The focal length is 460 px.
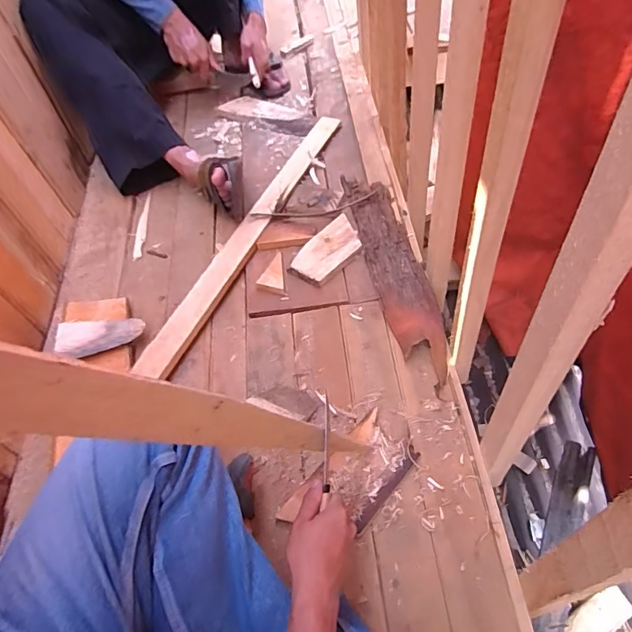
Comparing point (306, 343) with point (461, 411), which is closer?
point (461, 411)

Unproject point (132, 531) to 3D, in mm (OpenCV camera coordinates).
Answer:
(-181, 221, 459)

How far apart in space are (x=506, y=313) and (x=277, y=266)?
71.1 centimetres

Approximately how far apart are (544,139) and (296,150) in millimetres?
566

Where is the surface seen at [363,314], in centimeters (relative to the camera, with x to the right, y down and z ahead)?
(9.9, 0.8, 88.0)

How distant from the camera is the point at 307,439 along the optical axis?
1.771ft

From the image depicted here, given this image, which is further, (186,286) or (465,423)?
(186,286)

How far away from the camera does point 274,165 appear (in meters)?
1.21

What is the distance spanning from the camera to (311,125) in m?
1.30

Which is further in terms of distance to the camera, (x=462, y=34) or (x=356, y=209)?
(x=356, y=209)

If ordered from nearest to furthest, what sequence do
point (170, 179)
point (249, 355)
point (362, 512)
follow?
1. point (362, 512)
2. point (249, 355)
3. point (170, 179)

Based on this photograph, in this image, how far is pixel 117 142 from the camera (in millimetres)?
1182

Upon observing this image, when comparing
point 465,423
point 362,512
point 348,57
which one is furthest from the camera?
point 348,57

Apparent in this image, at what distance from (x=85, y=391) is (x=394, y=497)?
471 mm

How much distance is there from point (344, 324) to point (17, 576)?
59.4cm

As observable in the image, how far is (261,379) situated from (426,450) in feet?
1.02

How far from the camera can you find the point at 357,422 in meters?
0.73

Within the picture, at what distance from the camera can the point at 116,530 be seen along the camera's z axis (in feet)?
1.50

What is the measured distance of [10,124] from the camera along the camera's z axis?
3.414 ft

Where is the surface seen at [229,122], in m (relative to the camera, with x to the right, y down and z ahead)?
(-0.199, -0.472, 1.361)

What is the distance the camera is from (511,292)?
1.27 metres

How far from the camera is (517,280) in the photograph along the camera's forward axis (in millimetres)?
1243

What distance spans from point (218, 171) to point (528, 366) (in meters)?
0.75
